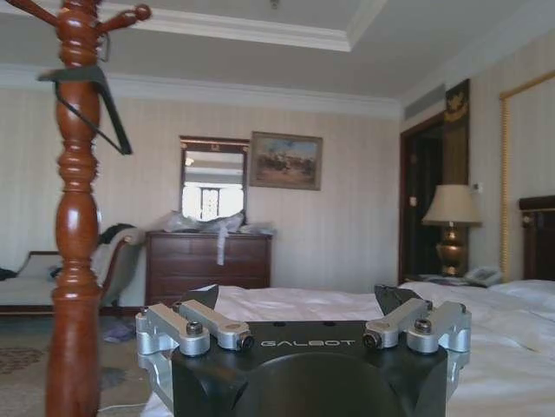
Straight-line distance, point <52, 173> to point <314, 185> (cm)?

about 276.8 centimeters

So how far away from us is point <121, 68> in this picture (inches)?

about 134.3 inches

